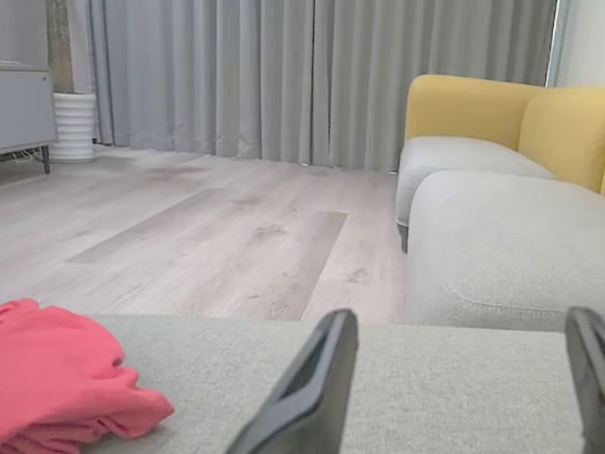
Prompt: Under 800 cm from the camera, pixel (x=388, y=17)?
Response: yes

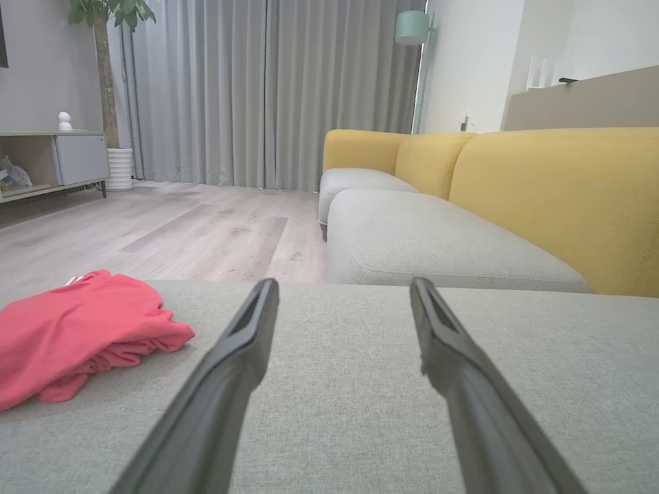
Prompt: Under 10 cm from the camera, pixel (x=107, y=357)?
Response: no

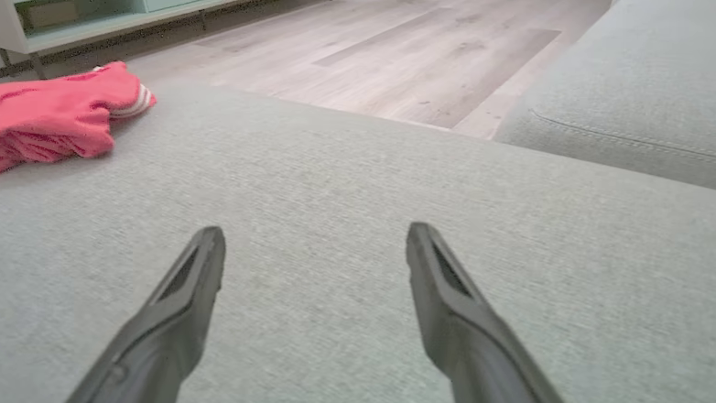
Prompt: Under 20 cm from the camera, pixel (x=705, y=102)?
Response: no

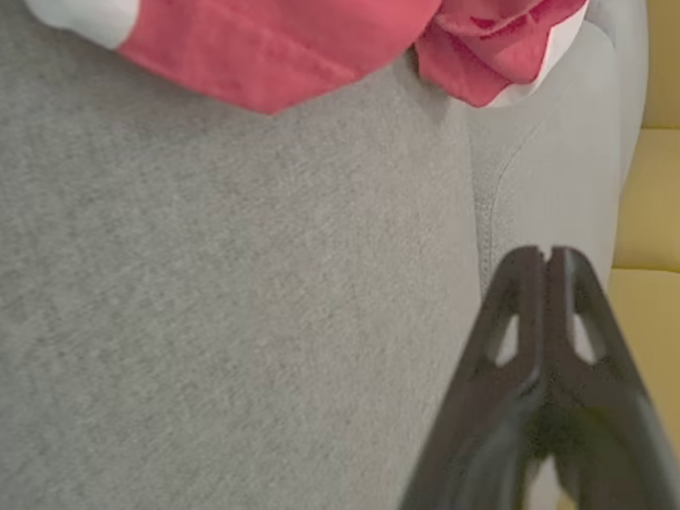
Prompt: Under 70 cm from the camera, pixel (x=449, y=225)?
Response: yes

